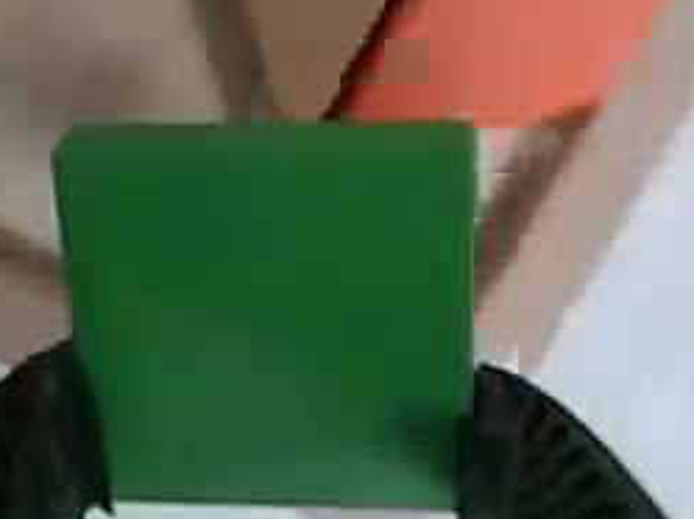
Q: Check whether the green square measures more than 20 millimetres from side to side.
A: yes
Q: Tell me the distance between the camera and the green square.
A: 110 millimetres
